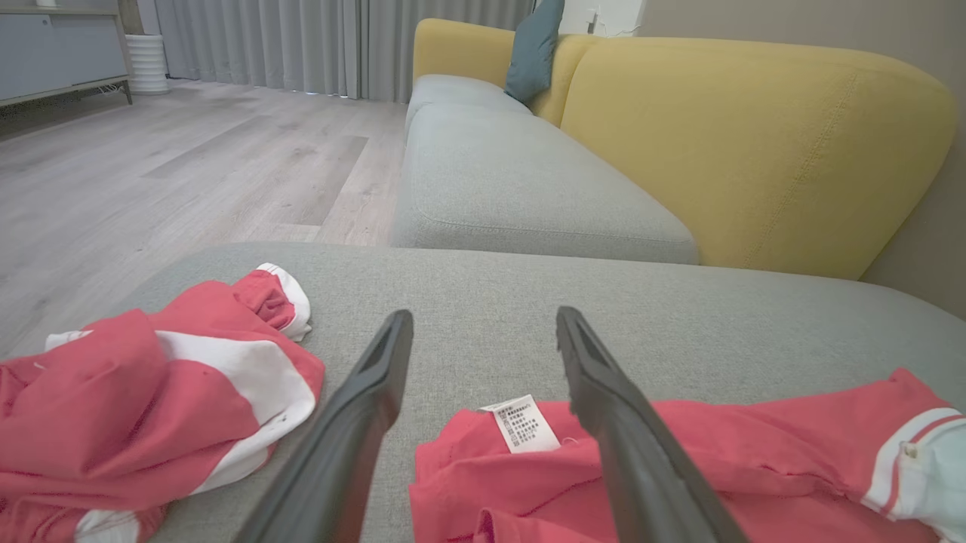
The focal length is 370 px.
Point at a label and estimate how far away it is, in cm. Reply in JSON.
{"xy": [528, 436], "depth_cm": 19.8}
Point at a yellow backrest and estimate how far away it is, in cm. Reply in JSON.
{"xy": [782, 140], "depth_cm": 58.1}
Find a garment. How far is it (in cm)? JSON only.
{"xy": [149, 412], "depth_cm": 15.8}
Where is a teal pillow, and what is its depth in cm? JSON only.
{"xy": [534, 40], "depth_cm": 165.3}
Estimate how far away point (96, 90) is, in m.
2.229
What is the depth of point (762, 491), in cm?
19.5
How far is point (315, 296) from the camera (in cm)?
32.3
